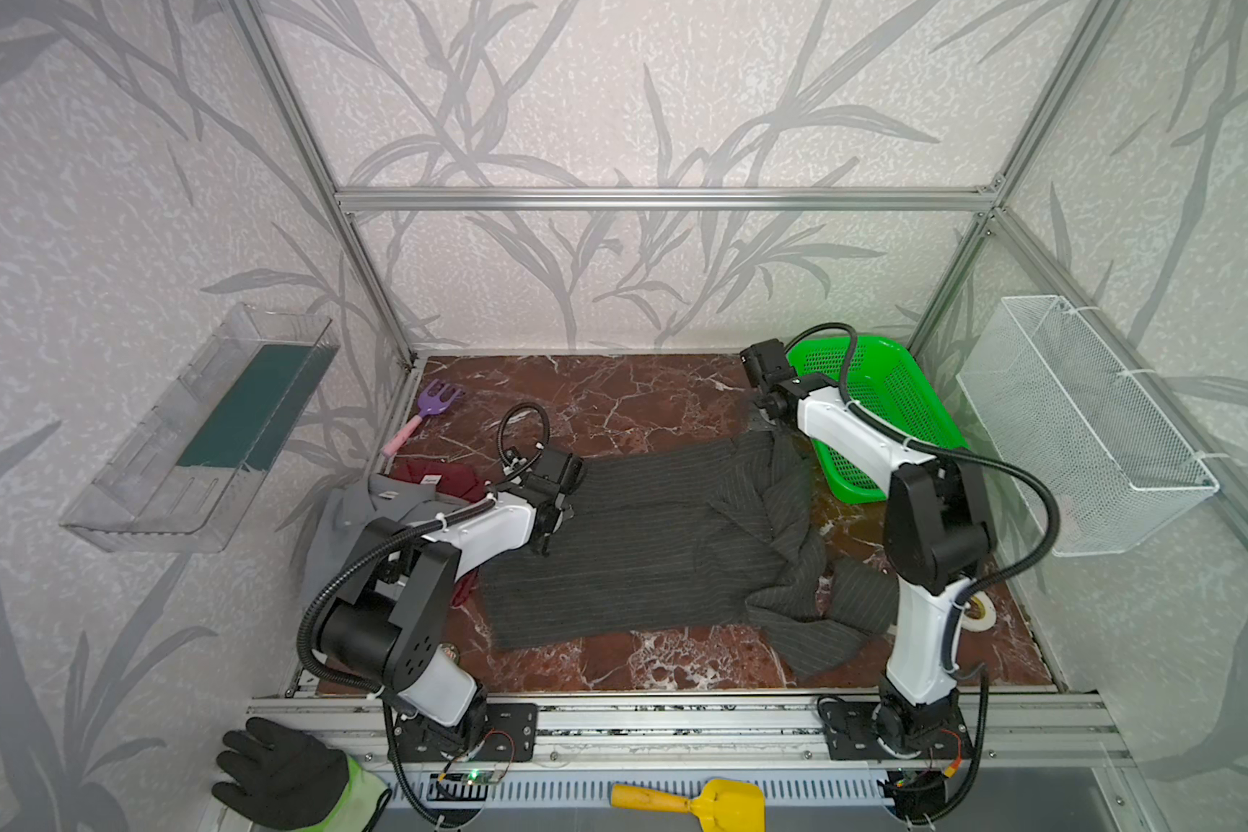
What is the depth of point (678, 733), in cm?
76.9
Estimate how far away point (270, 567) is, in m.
0.838
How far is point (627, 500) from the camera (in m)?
0.989
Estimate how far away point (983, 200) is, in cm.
97.1
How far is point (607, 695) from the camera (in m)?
0.803
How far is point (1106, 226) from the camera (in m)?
0.780
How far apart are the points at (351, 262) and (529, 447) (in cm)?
50.6
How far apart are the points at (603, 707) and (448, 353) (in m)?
0.843
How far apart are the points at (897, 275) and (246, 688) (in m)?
1.377
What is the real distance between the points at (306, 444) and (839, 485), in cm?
93.2
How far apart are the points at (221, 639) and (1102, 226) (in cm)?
140.0
